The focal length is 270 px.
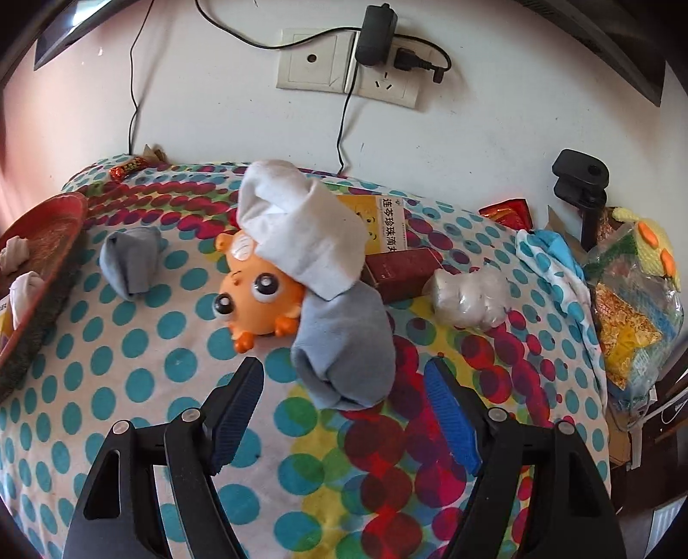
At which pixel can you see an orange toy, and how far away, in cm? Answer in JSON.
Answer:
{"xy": [258, 301], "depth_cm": 14.0}

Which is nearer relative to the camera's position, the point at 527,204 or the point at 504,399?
the point at 504,399

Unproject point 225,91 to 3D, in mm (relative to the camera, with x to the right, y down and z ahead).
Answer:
(-155, -264, 248)

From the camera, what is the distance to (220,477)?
0.104 m

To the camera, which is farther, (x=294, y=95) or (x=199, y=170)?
(x=199, y=170)

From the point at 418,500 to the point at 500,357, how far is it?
12.8cm

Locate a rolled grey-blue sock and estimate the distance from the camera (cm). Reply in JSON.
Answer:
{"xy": [344, 340], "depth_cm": 11.8}

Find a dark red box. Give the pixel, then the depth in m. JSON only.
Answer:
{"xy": [404, 271], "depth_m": 0.184}

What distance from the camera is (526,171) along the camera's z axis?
27.1 centimetres

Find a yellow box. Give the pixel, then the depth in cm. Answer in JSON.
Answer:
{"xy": [383, 224], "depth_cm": 20.0}

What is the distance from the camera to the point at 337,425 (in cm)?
13.6

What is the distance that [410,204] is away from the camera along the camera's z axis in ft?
1.021

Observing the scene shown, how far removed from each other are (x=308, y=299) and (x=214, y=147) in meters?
0.322

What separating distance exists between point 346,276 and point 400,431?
0.096m

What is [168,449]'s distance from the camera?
0.168 feet

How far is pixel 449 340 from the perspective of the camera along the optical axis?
0.611 ft

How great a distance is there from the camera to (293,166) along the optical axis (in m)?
0.131

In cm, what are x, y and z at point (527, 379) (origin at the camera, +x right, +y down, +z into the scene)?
(15.0, 7.1, 16.9)

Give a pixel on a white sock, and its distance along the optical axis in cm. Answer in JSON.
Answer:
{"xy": [301, 232], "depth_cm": 12.4}

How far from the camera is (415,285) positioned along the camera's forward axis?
0.632 ft

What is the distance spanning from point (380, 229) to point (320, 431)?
14.9cm

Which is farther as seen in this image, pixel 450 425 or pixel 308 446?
pixel 308 446
